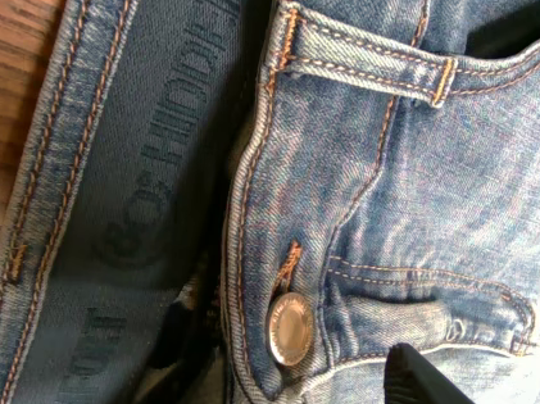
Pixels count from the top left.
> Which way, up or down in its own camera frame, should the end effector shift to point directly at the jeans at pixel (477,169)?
Up.
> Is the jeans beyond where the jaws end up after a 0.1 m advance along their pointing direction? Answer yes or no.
No.
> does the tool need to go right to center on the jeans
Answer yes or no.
Yes.
